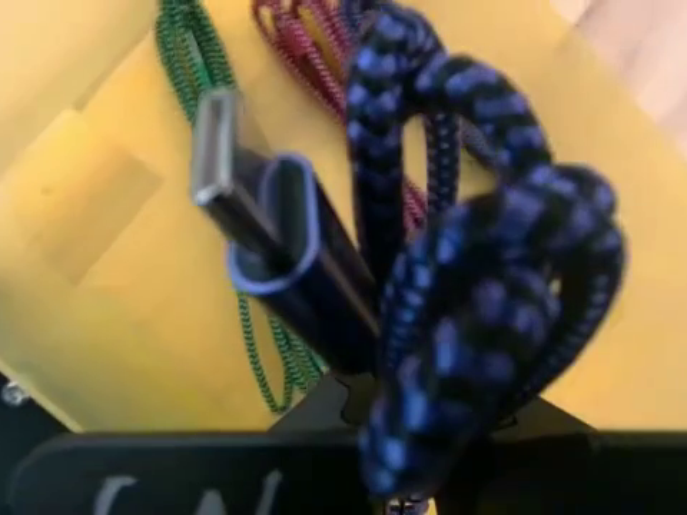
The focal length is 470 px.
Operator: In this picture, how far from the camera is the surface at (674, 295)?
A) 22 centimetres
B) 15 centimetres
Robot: A
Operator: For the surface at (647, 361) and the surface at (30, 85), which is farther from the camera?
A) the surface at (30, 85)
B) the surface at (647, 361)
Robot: B
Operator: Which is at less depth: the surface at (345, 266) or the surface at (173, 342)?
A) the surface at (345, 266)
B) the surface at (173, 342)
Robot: A
